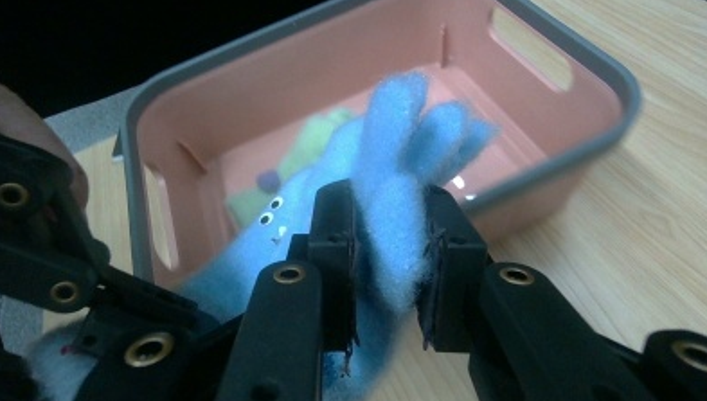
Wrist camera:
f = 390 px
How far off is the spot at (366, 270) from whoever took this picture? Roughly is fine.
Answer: ~8 centimeters.
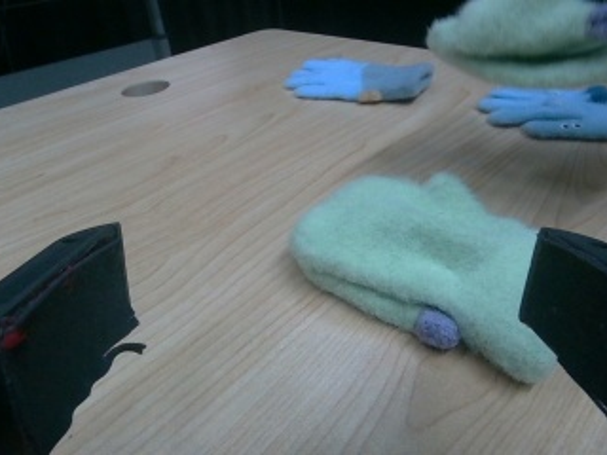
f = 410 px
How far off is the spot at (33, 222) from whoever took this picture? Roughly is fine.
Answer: ~23 centimeters.
